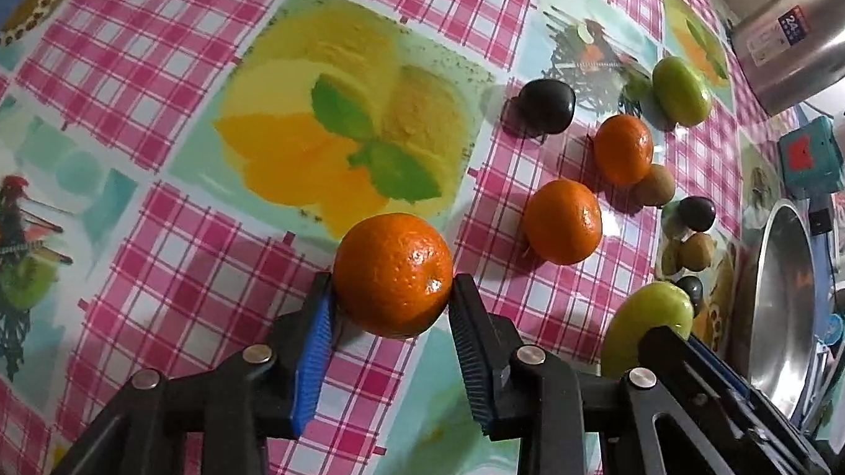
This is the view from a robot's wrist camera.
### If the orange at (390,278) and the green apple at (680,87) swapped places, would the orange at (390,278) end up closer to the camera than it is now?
no

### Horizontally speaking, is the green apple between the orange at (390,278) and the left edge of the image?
no

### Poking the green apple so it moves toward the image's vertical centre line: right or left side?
right

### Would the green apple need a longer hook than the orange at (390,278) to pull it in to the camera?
yes

